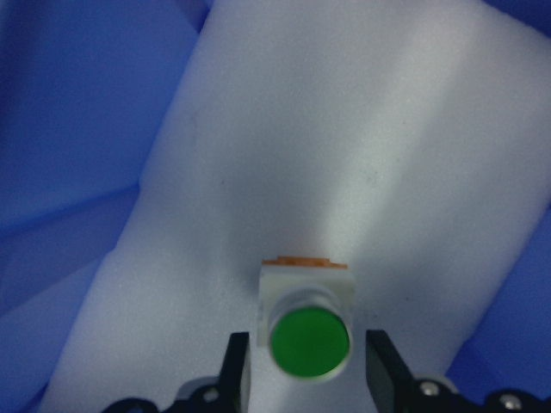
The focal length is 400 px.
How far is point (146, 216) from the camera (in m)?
0.217
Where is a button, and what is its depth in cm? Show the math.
Location: (309, 336)
Edge pixels: (272, 354), (346, 329)
Apparent size = sqrt((346 - 272)**2 + (354 - 329)**2) = 78 px
Real size ~ 3.3 cm
Depth = focal length * real size / apparent size = 400 * 3.3 / 78 = 16.9 cm
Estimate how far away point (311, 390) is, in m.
0.232
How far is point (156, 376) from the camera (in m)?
0.232
